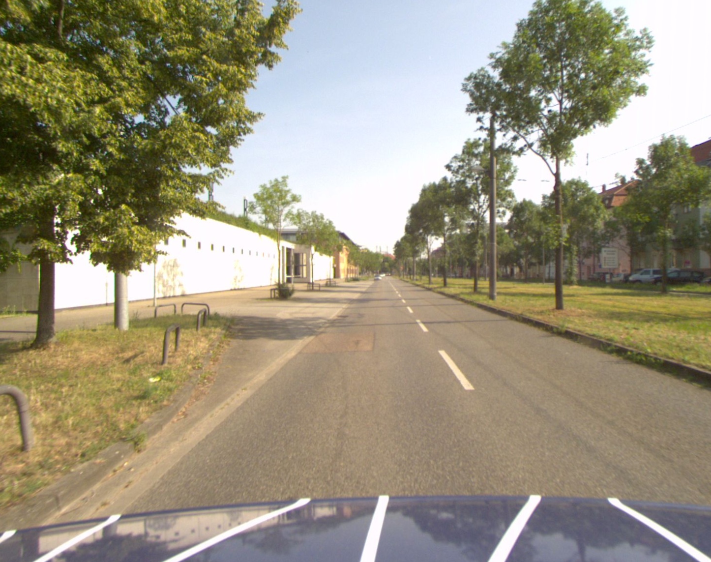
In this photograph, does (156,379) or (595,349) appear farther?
(595,349)

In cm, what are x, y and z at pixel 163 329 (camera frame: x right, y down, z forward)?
(-527, 133, 1288)

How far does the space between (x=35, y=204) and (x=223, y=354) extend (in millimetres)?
4176

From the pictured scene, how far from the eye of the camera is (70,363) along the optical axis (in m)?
8.20

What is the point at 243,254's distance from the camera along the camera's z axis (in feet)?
136

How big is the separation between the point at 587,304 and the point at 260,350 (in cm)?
1347

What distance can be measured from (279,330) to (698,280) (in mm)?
42435

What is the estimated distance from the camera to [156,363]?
7939 mm

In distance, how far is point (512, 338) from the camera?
33.6 feet

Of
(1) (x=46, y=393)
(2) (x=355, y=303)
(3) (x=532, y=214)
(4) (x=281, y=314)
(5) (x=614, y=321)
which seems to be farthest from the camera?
(3) (x=532, y=214)

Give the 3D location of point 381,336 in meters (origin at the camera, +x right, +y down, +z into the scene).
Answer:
(0.76, 1.46, 11.96)

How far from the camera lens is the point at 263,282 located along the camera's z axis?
47.9 metres

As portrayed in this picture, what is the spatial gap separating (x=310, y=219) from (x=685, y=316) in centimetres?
3142

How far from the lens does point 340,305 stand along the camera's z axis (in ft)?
77.6

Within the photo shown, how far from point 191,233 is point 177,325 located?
18147 millimetres

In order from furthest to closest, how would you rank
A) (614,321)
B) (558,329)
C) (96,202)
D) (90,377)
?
(614,321) → (558,329) → (96,202) → (90,377)

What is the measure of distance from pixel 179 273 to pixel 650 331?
25996 mm

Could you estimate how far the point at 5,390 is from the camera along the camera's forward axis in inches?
255

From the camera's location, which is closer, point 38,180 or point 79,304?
point 38,180

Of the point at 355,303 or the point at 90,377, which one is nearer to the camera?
the point at 90,377

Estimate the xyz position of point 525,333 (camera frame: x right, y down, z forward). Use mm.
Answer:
(4292, 1300, 10924)

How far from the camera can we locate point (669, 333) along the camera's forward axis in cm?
945

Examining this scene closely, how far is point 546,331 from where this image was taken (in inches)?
435
